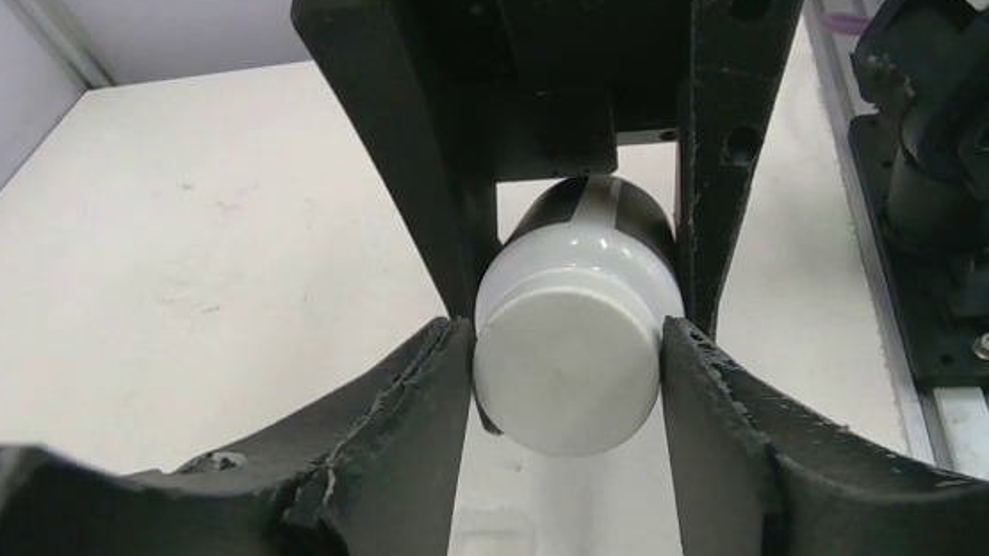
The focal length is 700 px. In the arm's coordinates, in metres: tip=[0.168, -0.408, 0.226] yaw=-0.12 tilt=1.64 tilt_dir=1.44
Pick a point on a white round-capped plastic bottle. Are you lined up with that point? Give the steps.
White round-capped plastic bottle: pixel (580, 293)
Spot straight below the gripper: (562, 335)
Error right in the picture ~ 0.006 m
Error up in the picture ~ 0.001 m
Picture right, in the arm's axes = (cos(yaw), sin(yaw)) = (cos(-0.12), sin(-0.12)) = (0.993, -0.120)
Picture up, in the arm's axes = (-sin(yaw), cos(yaw)) = (0.120, 0.993)
Move = error right * picture right + error up * picture up = 0.006 * (0.993, -0.120) + 0.001 * (0.120, 0.993) = (0.006, 0.000) m
New position = tip + move = (0.168, -0.408) + (0.006, 0.000) = (0.174, -0.408) m
Length of the move = sqrt(0.006**2 + 0.000**2) = 0.006 m
Lined up (within 0.02 m)? 0.006 < 0.02, so yes
